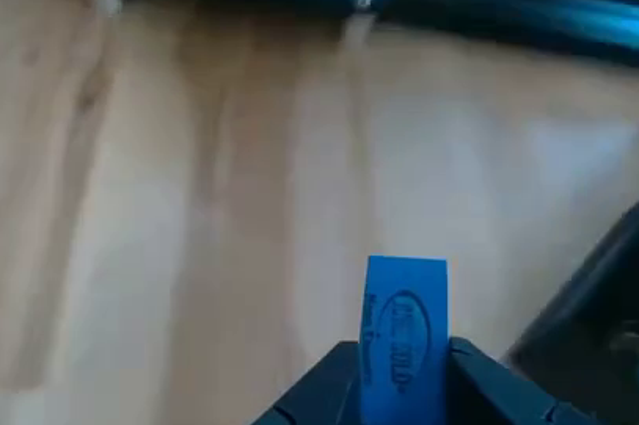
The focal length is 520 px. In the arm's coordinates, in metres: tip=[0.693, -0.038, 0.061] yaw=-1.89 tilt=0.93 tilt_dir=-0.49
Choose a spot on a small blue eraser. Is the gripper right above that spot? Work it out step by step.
Small blue eraser: at (407, 364)
Where the gripper would land: (405, 363)
Gap right in the picture ≈ -0.003 m
Gap up in the picture ≈ -0.005 m
Picture right, in the arm's axes = (cos(yaw), sin(yaw)) = (cos(-1.89), sin(-1.89)) = (-0.314, -0.949)
Picture up, in the arm's axes = (-sin(yaw), cos(yaw)) = (0.949, -0.314)
Move = gap right · picture right + gap up · picture up = -0.003 · (-0.314, -0.949) + (-0.005) · (0.949, -0.314) = (-0.004, 0.004) m
New position = tip + move = (0.693, -0.038) + (-0.004, 0.004) = (0.689, -0.034) m
Length of the move = √((-0.004)² + 0.004²) = 0.006 m
Lined up (within 0.02 m)? 0.006 < 0.02, so yes
